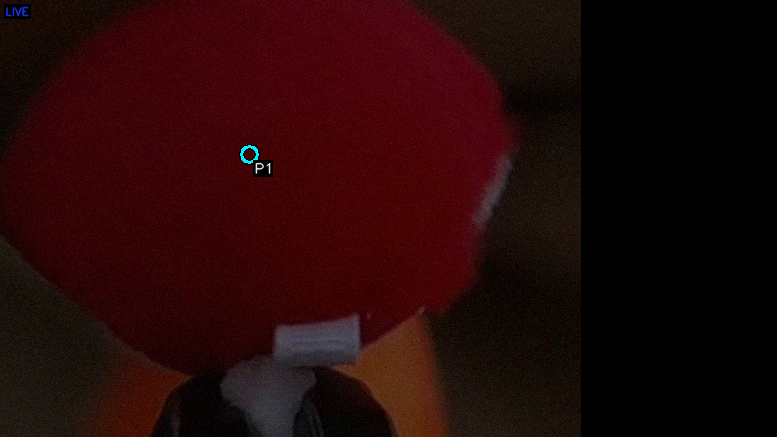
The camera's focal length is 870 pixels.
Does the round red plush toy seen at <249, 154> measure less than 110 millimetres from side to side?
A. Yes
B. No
A
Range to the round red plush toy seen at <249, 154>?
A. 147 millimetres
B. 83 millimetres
B
